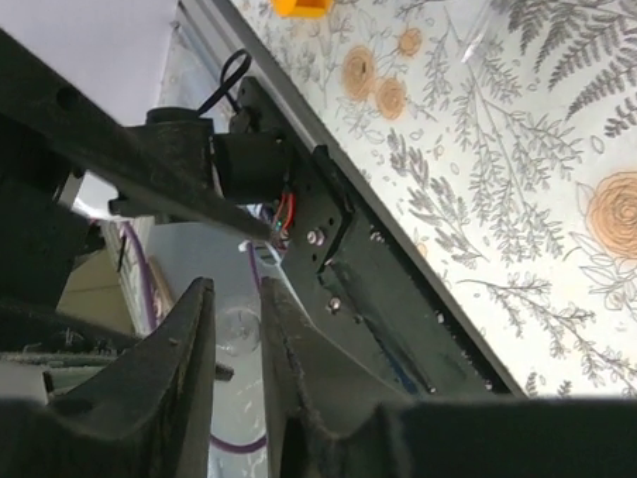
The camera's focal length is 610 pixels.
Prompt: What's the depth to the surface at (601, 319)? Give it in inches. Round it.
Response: Roughly 12 in.

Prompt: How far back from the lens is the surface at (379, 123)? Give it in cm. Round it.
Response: Roughly 43 cm.

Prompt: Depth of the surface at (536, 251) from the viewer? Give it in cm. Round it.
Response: Roughly 33 cm.

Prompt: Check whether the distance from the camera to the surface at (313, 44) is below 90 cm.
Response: Yes.

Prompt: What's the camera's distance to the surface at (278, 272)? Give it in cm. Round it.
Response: Roughly 56 cm.

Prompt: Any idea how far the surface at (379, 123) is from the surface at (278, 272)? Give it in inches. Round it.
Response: Roughly 8 in.

